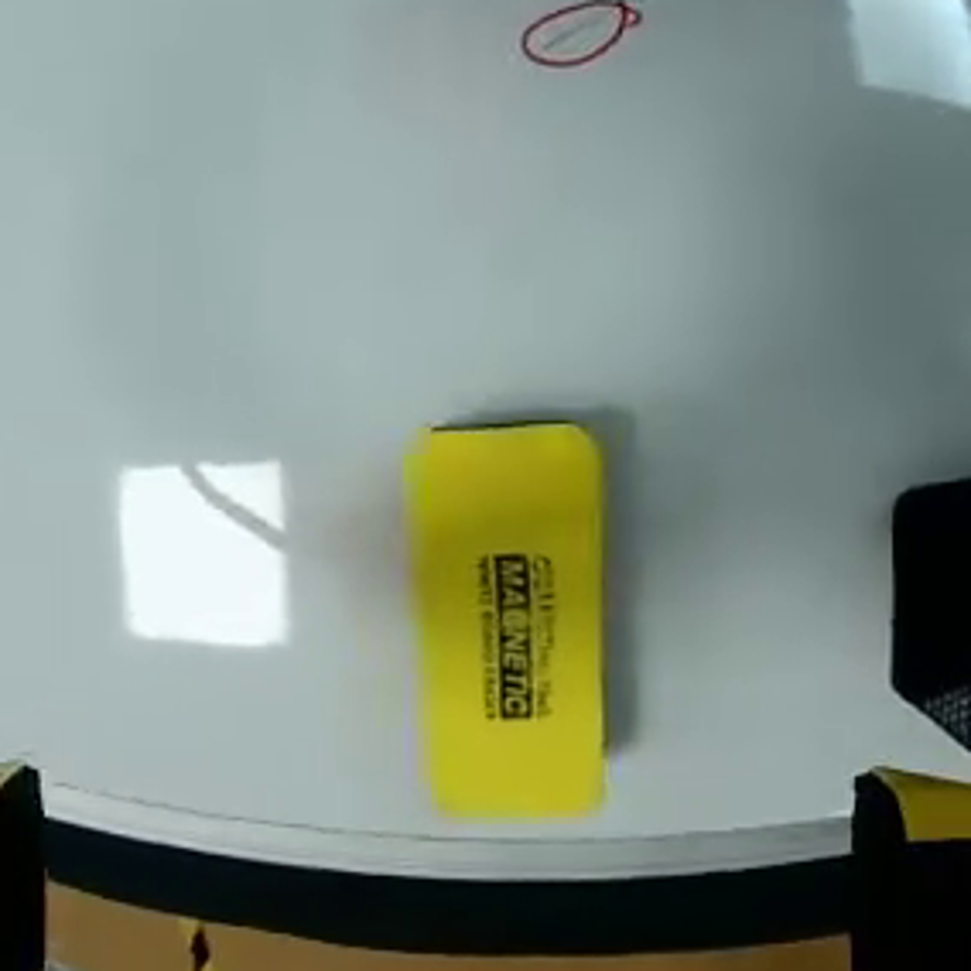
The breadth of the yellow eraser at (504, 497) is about 2 inches.
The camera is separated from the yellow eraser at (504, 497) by 7 inches.
